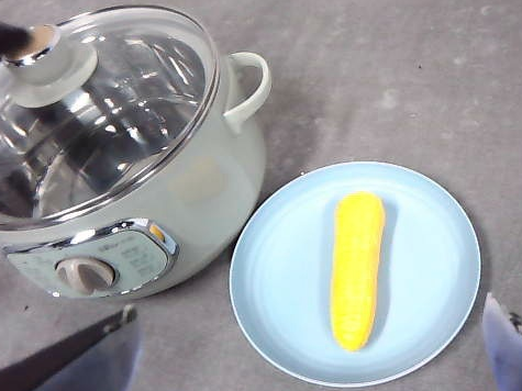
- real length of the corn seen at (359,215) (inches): 5.1
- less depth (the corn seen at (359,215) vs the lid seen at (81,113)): corn
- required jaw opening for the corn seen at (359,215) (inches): 1.4
